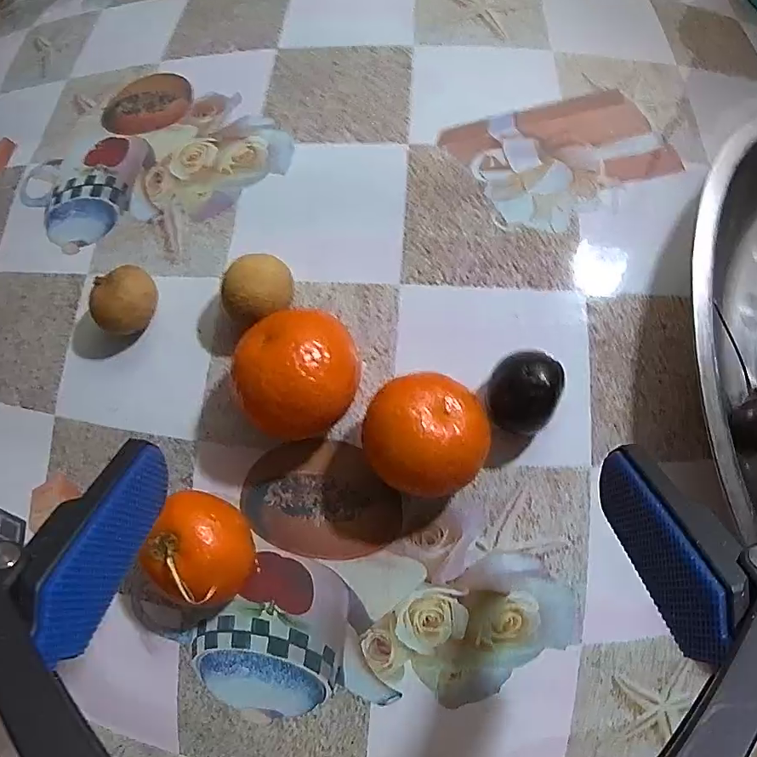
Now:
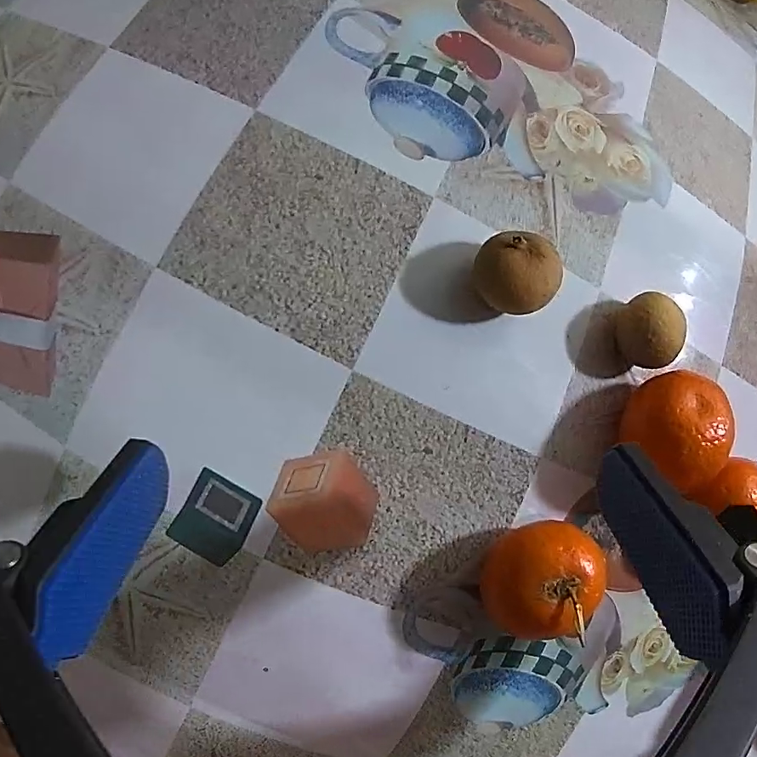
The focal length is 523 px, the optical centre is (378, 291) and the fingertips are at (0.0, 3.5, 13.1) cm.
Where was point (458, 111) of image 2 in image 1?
[97, 203]
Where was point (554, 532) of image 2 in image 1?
[176, 499]
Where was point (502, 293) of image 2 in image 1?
[106, 324]
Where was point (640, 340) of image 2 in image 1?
[236, 307]
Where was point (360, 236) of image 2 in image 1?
[47, 323]
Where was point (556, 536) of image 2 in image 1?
[177, 502]
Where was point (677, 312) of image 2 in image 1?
[269, 263]
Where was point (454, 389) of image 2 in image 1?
[119, 406]
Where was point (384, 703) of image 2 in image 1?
[150, 686]
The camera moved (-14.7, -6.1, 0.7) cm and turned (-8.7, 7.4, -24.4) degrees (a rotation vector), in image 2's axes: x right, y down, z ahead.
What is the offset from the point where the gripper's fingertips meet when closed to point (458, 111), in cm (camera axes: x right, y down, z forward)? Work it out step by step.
In image 1: (97, 203)
Lens distortion: too large to triangulate
Depth by eye ≈ 17.6 cm
Right of the camera ≈ 2.8 cm
Down from the camera ≈ -6.4 cm
Offset = (right, down, depth) − fingertips = (2.8, -6.4, 17.6) − (0.0, 3.5, 13.1) = (2.8, -9.9, 4.5) cm
Between the fingers? no
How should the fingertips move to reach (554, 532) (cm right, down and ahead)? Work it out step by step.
In image 1: (176, 499)
Lens distortion: too large to triangulate
Depth by eye ≈ 12.8 cm
Right of the camera ≈ 4.8 cm
Down from the camera ≈ 6.6 cm
Offset = (right, down, depth) − fingertips = (4.8, 6.6, 12.8) − (0.0, 3.5, 13.1) = (4.8, 3.1, -0.3) cm
Between the fingers? no
